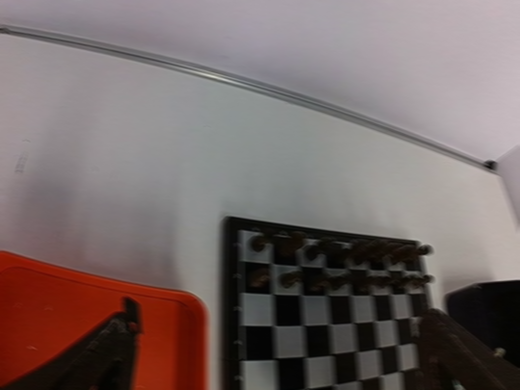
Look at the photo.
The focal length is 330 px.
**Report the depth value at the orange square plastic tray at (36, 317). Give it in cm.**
20.5 cm

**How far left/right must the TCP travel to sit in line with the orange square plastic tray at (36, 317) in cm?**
20.2 cm left

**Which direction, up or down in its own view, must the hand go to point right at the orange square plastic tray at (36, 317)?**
down

